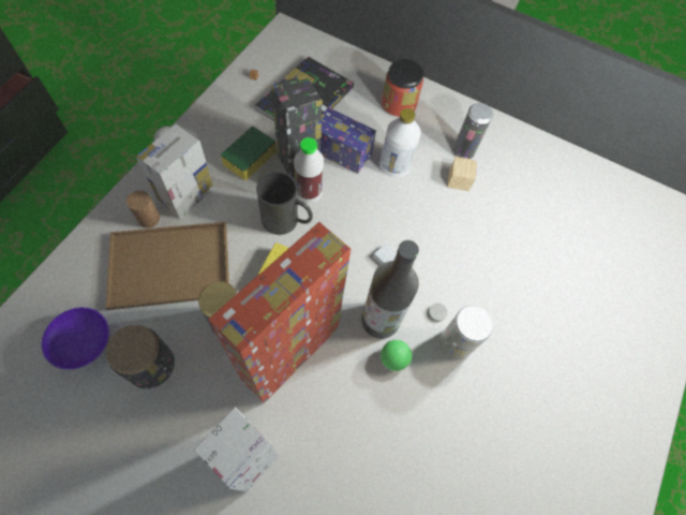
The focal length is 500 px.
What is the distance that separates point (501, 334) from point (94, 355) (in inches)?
29.64

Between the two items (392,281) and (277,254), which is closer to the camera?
(392,281)

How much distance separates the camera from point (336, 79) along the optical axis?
1.213 meters

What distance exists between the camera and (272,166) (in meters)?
1.110

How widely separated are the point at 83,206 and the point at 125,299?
3.322 ft

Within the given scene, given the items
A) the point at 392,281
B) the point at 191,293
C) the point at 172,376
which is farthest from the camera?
the point at 191,293

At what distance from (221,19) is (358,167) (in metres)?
1.548

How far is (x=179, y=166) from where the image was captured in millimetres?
929

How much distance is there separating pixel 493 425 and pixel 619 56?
0.747 m

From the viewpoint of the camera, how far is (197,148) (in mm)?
942

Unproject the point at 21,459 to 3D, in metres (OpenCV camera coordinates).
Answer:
(-0.529, 0.333, 0.824)

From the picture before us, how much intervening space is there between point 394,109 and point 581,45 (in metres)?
0.398

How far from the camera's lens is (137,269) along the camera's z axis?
0.980m

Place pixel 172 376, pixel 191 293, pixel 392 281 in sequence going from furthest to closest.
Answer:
pixel 191 293, pixel 172 376, pixel 392 281

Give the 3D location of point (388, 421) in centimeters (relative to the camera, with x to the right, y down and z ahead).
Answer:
(8.0, 28.8, 88.7)

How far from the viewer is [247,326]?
0.598 m

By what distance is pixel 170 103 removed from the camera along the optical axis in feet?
6.605

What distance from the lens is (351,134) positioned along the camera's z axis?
3.481 ft

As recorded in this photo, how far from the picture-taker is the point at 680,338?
0.990m

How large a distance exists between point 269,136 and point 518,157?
57.0cm

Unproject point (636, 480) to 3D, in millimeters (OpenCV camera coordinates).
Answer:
(505, 384, 870)

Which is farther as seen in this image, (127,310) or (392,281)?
(127,310)

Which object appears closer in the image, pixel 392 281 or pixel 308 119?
pixel 392 281
